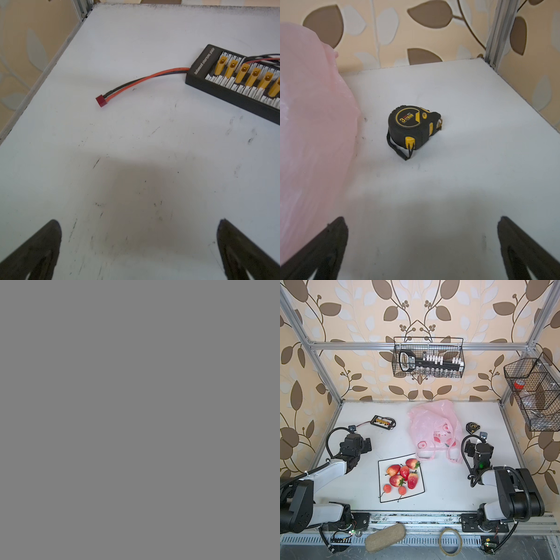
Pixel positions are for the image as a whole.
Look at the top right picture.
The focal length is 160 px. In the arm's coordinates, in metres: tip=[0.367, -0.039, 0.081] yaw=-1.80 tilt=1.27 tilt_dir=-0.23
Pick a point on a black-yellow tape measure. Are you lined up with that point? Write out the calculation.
Black-yellow tape measure: pixel (412, 126)
Where the gripper would land if it went straight down: (421, 254)
Offset right in the picture ≈ -0.011 m
Offset up in the picture ≈ 0.123 m
Picture right, in the arm's axes = (cos(yaw), sin(yaw)) = (cos(-1.80), sin(-1.80)) = (-0.227, -0.974)
Picture up, in the arm's axes = (-sin(yaw), cos(yaw)) = (0.974, -0.227)
Move = offset right × picture right + offset up × picture up = -0.011 × (-0.227, -0.974) + 0.123 × (0.974, -0.227) = (0.122, -0.017) m
New position = tip + move = (0.367, -0.039) + (0.122, -0.017) = (0.489, -0.056) m
Length of the move = √(0.122² + (-0.017)²) = 0.123 m
Lined up (within 0.02 m)? 0.123 ≥ 0.02, so no
